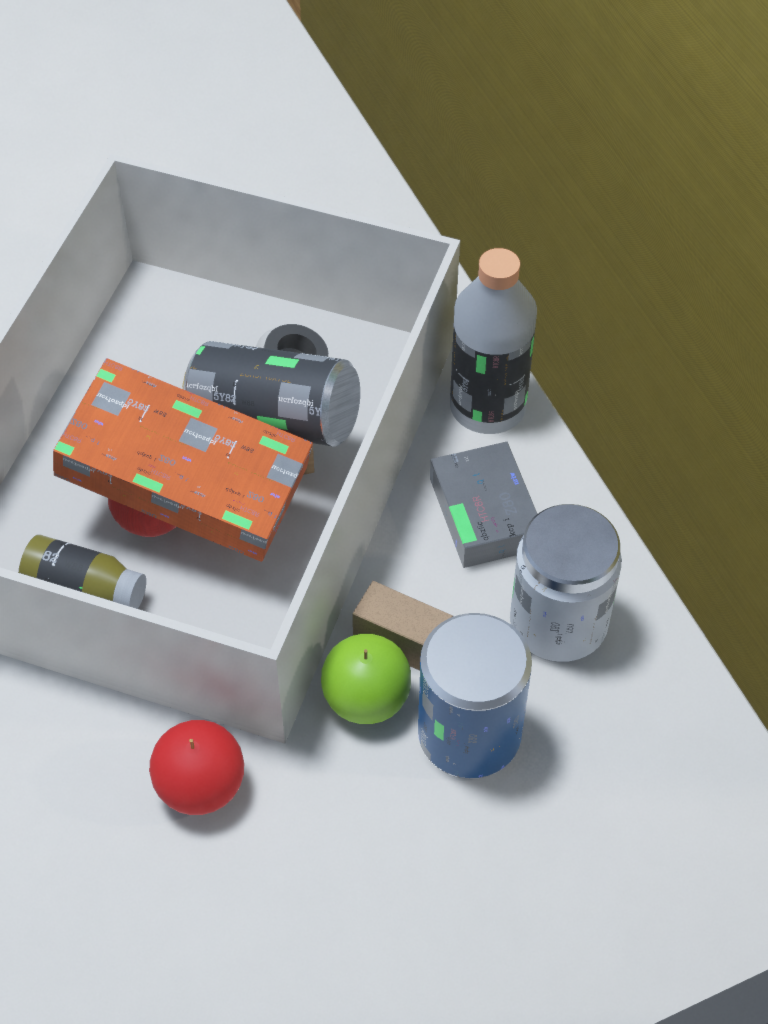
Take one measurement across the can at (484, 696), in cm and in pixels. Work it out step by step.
True size ≈ 7.2 cm
Edges: (419, 693), (526, 698)
Size in pixels = √((526 - 419)² + (698 - 693)²) = 107 px
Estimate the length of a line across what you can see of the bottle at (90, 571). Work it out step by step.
True size ≈ 9.3 cm
Edges: (24, 551), (145, 588)
Size in pixels = √((145 - 24)² + (588 - 551)²) = 127 px
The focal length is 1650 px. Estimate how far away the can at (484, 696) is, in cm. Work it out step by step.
Distance = focal length × true size / size in pixels = 1650 × 7.2 / 107 = 111.0 cm
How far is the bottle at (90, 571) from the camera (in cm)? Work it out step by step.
Distance = focal length × true size / size in pixels = 1650 × 9.3 / 127 = 120.8 cm
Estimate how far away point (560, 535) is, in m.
1.149
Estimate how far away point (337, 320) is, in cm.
140.3
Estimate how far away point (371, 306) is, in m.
1.385
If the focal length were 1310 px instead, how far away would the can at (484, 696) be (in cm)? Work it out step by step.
Distance = focal length × true size / size in pixels = 1310 × 7.2 / 107 = 88.1 cm
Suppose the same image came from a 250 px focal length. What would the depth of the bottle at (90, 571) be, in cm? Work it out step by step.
Distance = focal length × true size / size in pixels = 250 × 9.3 / 127 = 18.3 cm
